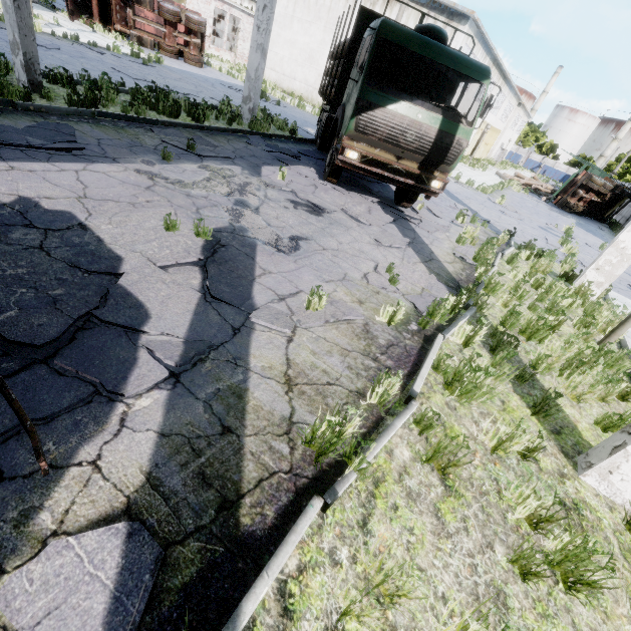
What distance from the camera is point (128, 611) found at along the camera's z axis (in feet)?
5.19

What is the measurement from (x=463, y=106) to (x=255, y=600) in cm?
3623

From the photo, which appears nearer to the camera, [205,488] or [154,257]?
[205,488]

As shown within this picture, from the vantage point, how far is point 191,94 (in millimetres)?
13531

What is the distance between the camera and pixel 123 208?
4724mm

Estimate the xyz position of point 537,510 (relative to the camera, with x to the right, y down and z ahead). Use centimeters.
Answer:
(190, 167, 274)

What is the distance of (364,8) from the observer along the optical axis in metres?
8.21

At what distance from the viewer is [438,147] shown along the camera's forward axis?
300 inches

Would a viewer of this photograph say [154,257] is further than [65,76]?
No

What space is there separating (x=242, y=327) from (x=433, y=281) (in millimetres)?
4060

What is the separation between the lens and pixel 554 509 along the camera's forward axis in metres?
2.95

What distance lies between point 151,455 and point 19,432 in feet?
2.74

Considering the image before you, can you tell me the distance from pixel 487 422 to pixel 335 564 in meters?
2.37

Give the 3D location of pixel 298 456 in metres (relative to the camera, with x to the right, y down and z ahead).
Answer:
(-0.14, 1.14, 2.57)

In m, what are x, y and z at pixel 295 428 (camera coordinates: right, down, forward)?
(-0.17, 0.98, 2.76)

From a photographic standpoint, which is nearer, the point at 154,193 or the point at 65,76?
the point at 154,193

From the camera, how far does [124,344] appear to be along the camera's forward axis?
2.85 m

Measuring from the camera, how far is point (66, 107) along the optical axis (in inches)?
276

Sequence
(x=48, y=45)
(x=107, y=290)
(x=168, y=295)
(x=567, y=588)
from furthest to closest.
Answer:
(x=48, y=45) → (x=168, y=295) → (x=107, y=290) → (x=567, y=588)

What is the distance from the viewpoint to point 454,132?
24.7 ft

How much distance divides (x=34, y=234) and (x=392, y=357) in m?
4.41

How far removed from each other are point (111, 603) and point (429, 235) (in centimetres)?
887

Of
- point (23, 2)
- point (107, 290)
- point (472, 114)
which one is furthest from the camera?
point (472, 114)
